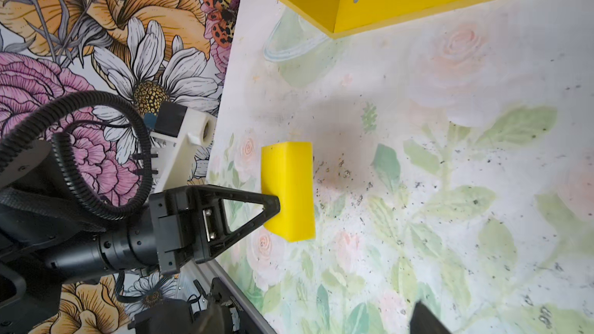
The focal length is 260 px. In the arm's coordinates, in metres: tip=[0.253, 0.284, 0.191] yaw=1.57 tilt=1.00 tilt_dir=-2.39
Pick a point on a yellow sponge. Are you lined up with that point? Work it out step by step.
Yellow sponge: pixel (288, 157)
Spot straight below the gripper: (469, 264)
Gap right in the image ≈ -0.106 m
Gap up in the image ≈ 0.087 m
Image right, in the arm's axes = (cos(yaw), sin(yaw)) = (cos(1.57), sin(1.57)) = (0.001, 1.000)
Image up, in the arm's axes = (-sin(yaw), cos(yaw)) = (-1.000, 0.001)
Move = gap right * image right + gap up * image up = -0.106 * (0.001, 1.000) + 0.087 * (-1.000, 0.001) = (-0.087, -0.106) m
Target = tip + move = (0.253, 0.284) + (-0.087, -0.106) = (0.166, 0.178) m
Length of the move = sqrt((-0.087)^2 + (-0.106)^2) = 0.137 m
Lined up (within 0.02 m)? 0.137 >= 0.02, so no
